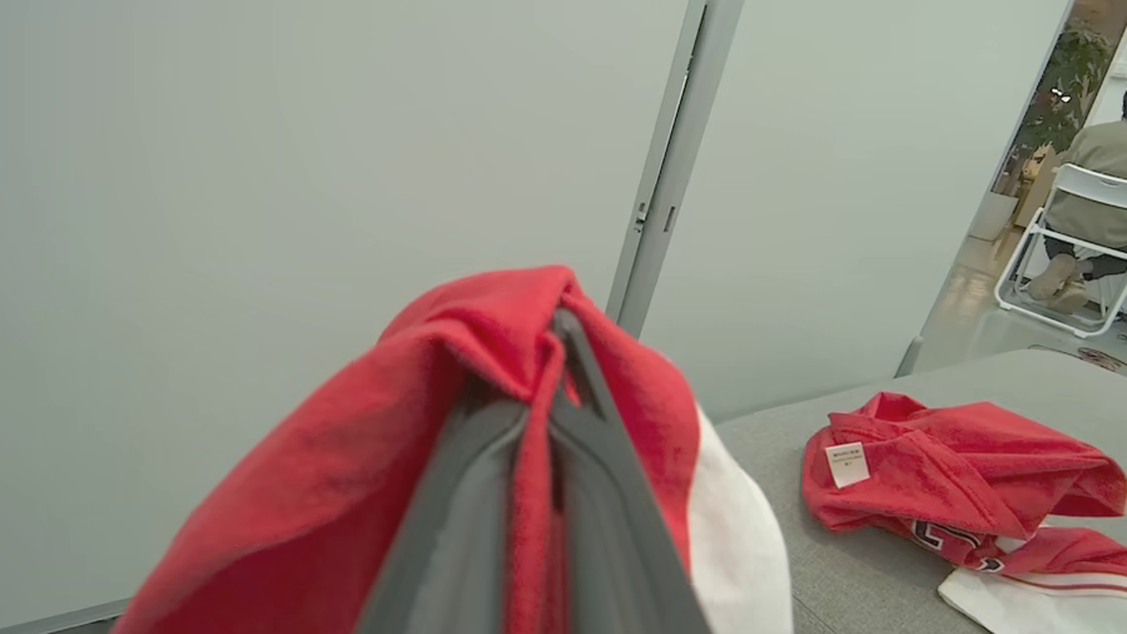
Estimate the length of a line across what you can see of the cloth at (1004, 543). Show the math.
Physical span ≈ 13.7 cm
Opposite edges: (961, 609), (1074, 439)
Apparent span = √((1074 - 961)² + (609 - 439)²) = 204 px
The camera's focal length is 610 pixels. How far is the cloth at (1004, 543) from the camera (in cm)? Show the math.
Depth = focal length × physical span / apparent span = 610 × 13.7 / 204 = 41.0 cm
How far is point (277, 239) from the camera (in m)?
0.525
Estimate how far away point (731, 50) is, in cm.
72.6
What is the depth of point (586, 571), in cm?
6.5
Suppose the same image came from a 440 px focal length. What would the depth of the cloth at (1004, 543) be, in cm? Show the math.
Depth = focal length × physical span / apparent span = 440 × 13.7 / 204 = 29.5 cm
